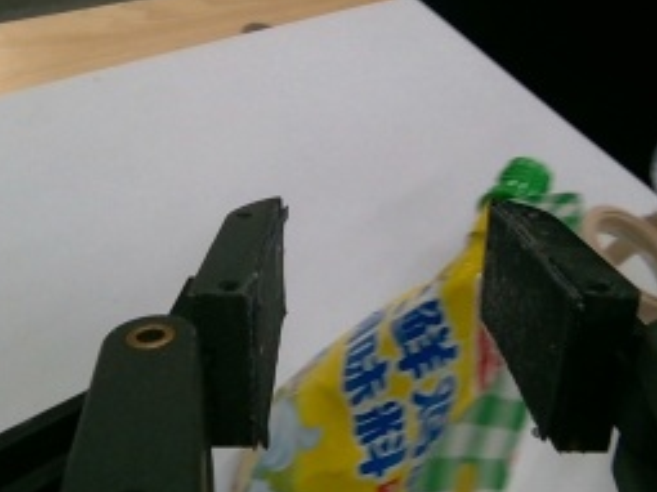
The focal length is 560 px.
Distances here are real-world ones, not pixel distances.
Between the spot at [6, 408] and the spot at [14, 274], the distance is seventy-one millimetres.
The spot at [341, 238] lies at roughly three hundred eighty-seven millimetres from the camera.
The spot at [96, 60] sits four hundred twenty-eight millimetres from the camera.
